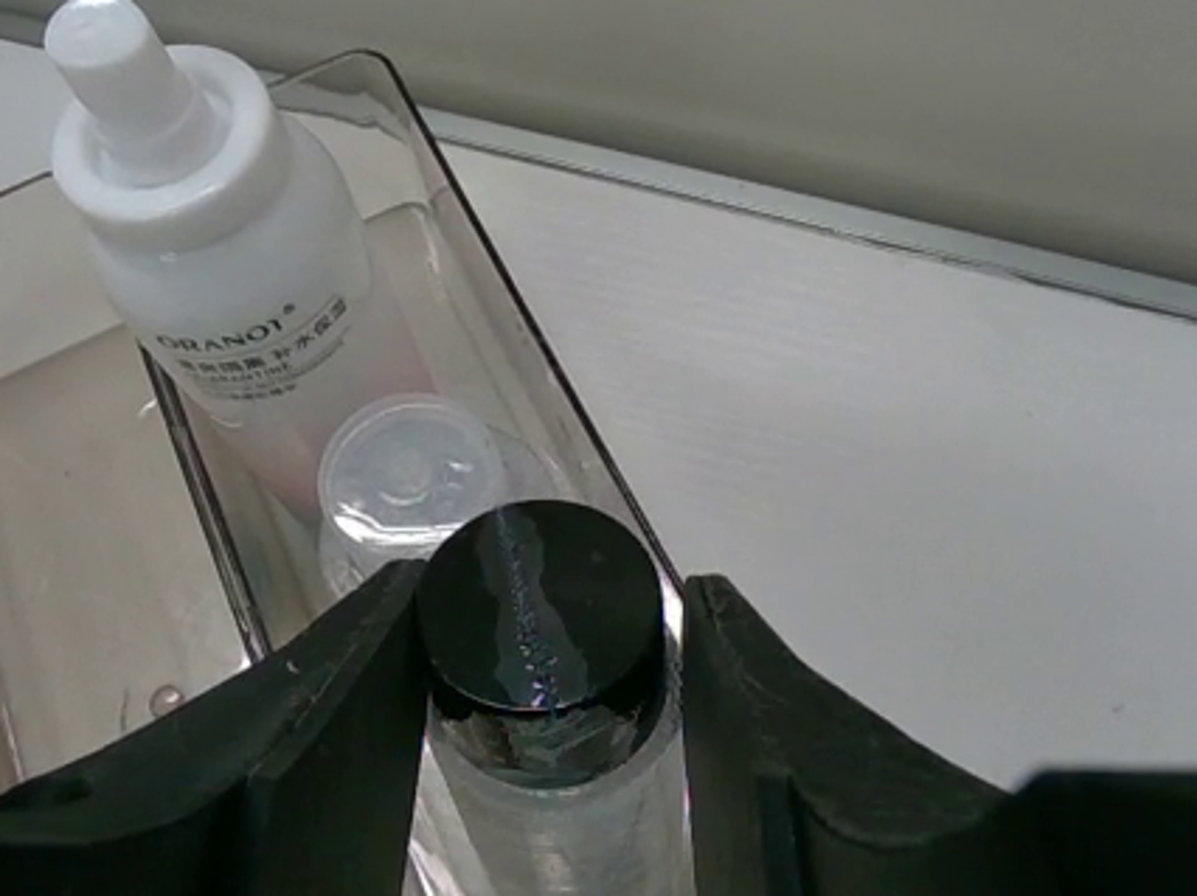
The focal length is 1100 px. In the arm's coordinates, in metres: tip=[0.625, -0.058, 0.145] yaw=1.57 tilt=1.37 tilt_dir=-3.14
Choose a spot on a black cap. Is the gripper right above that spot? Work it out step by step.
Black cap: at (535, 599)
Where the gripper would land: (552, 591)
Offset right in the image ≈ 0.000 m
Offset up in the image ≈ -0.009 m
Image right, in the arm's axes = (cos(yaw), sin(yaw)) = (cos(1.57), sin(1.57)) = (0.001, 1.000)
Image up, in the arm's axes = (-sin(yaw), cos(yaw)) = (-1.000, 0.001)
Move = offset right × image right + offset up × image up = 0.000 × (0.001, 1.000) + (-0.009) × (-1.000, 0.001) = (0.009, 0.000) m
Goal = tip + move = (0.625, -0.058) + (0.009, 0.000) = (0.634, -0.058) m
Distance to move = √(0.009² + 0.000²) = 0.009 m
Lined up (within 0.02 m)? 0.009 < 0.02, so yes
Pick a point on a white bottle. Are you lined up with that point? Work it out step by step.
White bottle: at (206, 198)
Where the gripper would land: (552, 591)
Offset right in the image ≈ -0.049 m
Offset up in the image ≈ 0.052 m
Image right, in the arm's axes = (cos(yaw), sin(yaw)) = (cos(1.57), sin(1.57)) = (0.001, 1.000)
Image up, in the arm's axes = (-sin(yaw), cos(yaw)) = (-1.000, 0.001)
Move = offset right × image right + offset up × image up = -0.049 × (0.001, 1.000) + 0.052 × (-1.000, 0.001) = (-0.052, -0.049) m
Goal = tip + move = (0.625, -0.058) + (-0.052, -0.049) = (0.573, -0.107) m
Distance to move = √((-0.052)² + (-0.049)²) = 0.071 m
Lined up (within 0.02 m)? 0.071 ≥ 0.02, so no
